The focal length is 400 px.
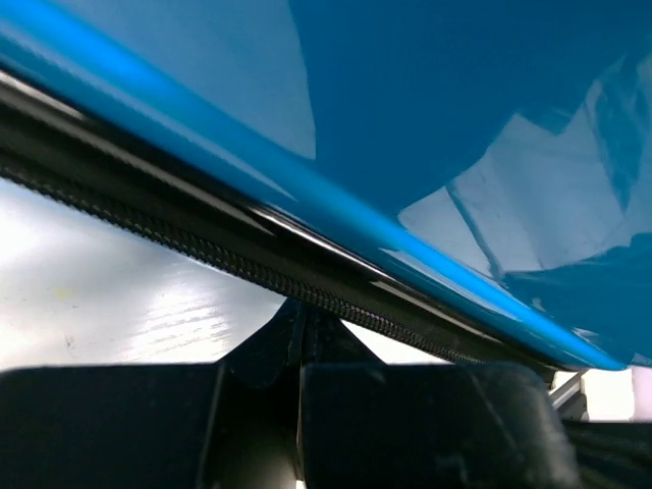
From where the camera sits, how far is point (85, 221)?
0.172 metres

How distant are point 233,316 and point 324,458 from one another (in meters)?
0.195

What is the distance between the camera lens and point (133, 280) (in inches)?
7.24

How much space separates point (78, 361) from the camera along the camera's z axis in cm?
17.0

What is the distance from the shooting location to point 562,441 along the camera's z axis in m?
0.030

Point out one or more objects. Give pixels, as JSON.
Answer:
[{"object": "zipper band", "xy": [204, 245]}]

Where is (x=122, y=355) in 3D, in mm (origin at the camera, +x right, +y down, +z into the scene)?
(-96, 55, 180)

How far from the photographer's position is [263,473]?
6.1cm

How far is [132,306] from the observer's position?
184mm

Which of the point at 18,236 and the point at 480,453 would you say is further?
the point at 18,236

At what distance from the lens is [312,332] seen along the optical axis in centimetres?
9.8

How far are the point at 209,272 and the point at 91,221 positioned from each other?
5.9cm

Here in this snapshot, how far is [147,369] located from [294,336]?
0.209 feet

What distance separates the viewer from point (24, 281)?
6.24 inches

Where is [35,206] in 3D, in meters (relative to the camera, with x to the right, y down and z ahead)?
(-0.121, -0.012, 0.161)

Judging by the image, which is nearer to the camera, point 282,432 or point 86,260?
point 282,432

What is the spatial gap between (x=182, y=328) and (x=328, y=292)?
116 mm

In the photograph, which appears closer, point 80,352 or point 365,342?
point 80,352
